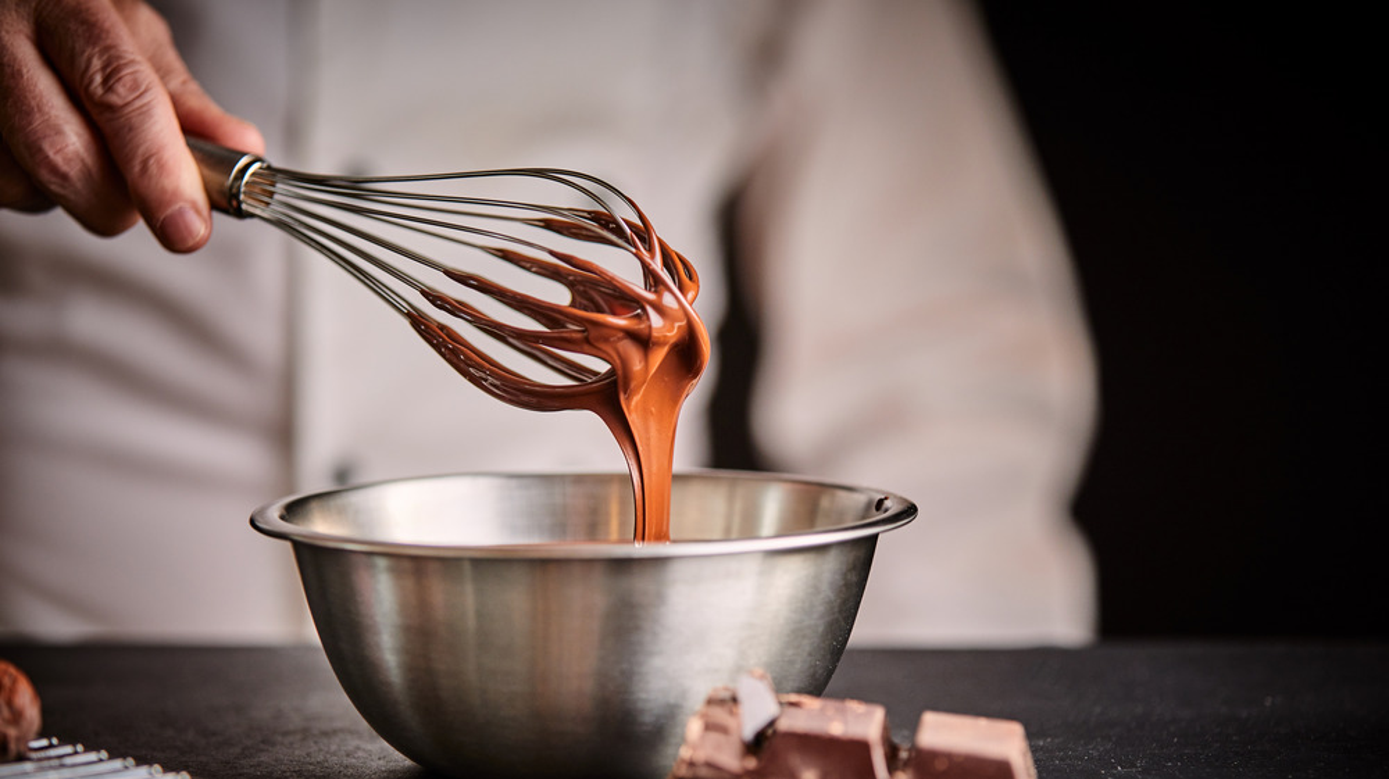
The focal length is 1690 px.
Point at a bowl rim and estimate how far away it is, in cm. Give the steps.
Position in the image: (678, 547)
Endpoints: (256, 525), (911, 520)
Size in pixels = sqrt((911 - 256)^2 + (525 - 520)^2) = 655 px
Actual size ≈ 18.0 cm
Distance from the camera = focal length * actual size / size in pixels = 1690 * 18.0 / 655 = 46.4 cm
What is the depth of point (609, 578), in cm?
45.5
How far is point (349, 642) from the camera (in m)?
0.48
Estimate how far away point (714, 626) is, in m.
0.47
